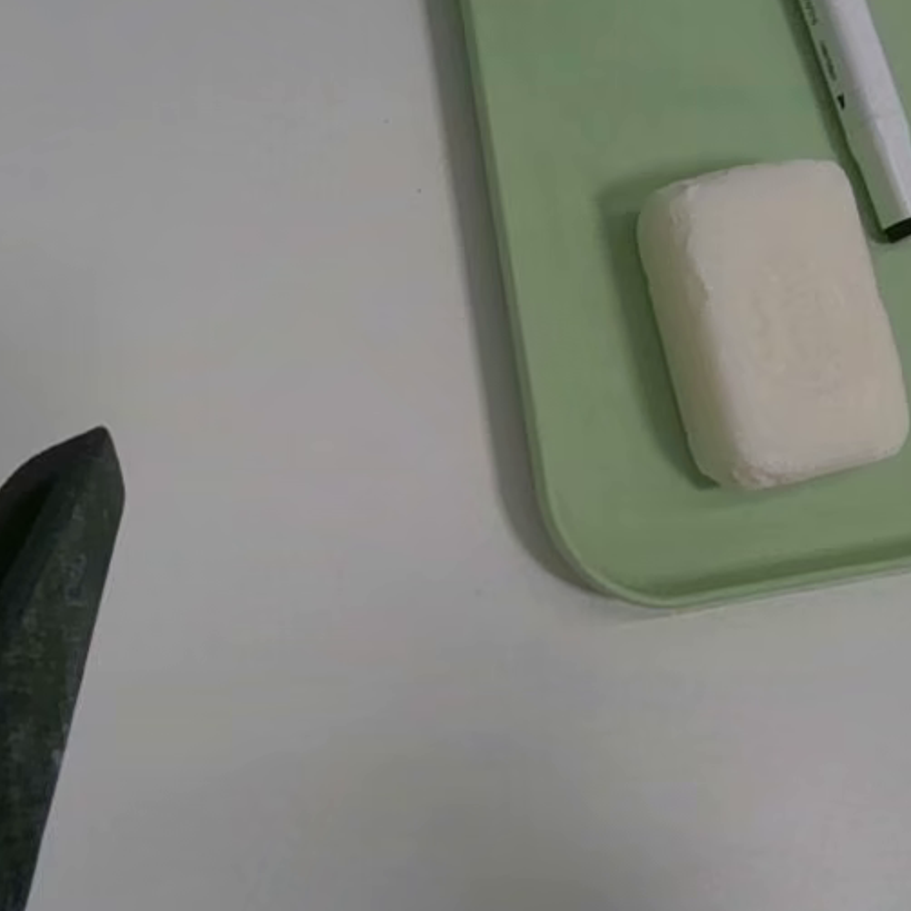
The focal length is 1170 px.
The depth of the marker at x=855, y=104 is 13.6 inches.
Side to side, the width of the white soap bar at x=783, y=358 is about 2.4 inches.
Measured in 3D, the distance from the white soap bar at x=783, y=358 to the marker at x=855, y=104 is 3.7 inches.
